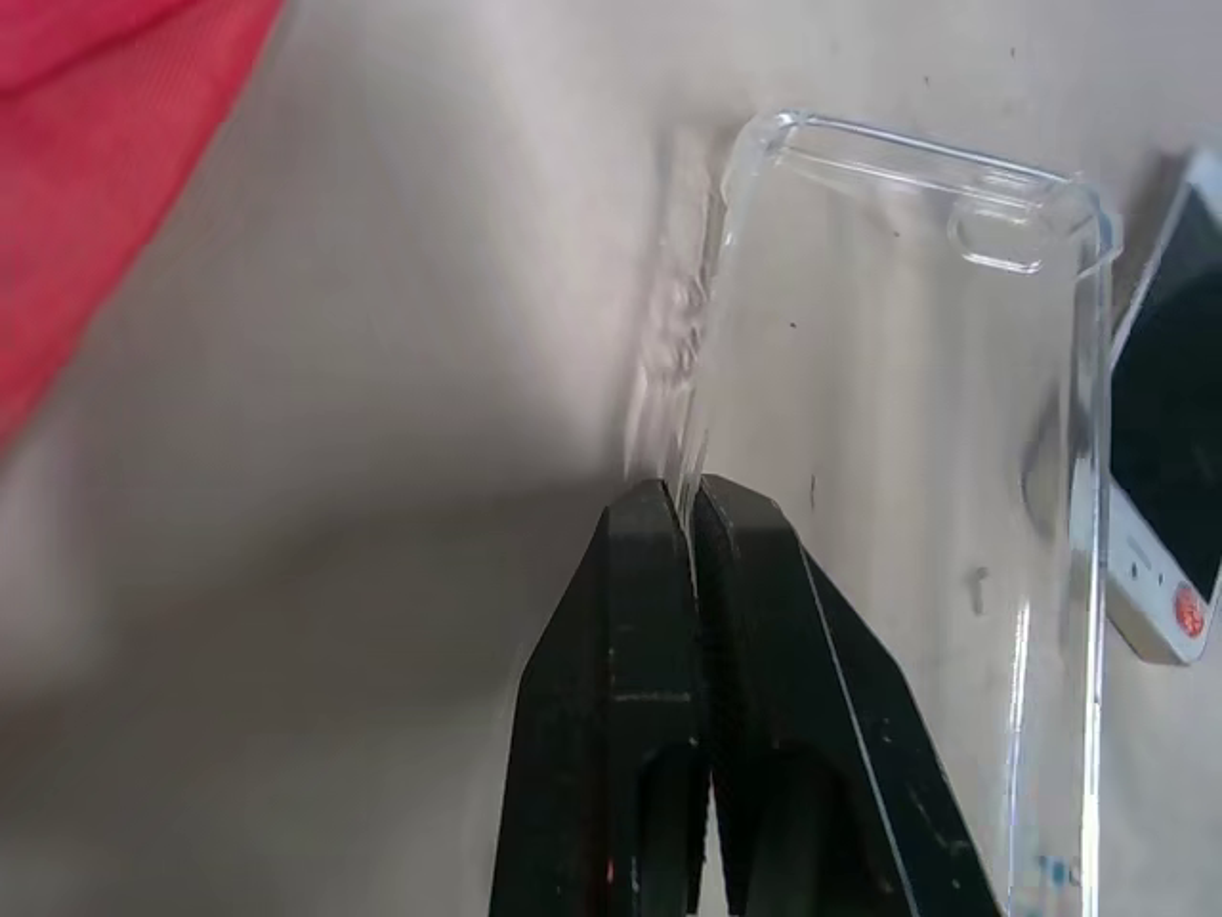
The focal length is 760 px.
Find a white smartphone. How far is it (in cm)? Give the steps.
Pixel: (1165, 533)
Edge pixels: (1164, 220), (1164, 661)
Size in the image = 661 - 220 = 441 px
True size: about 9.6 cm
Depth = focal length * true size / size in the image = 760 * 9.6 / 441 = 16.5 cm
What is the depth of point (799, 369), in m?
0.116
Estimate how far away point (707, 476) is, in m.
0.095
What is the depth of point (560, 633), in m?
0.068
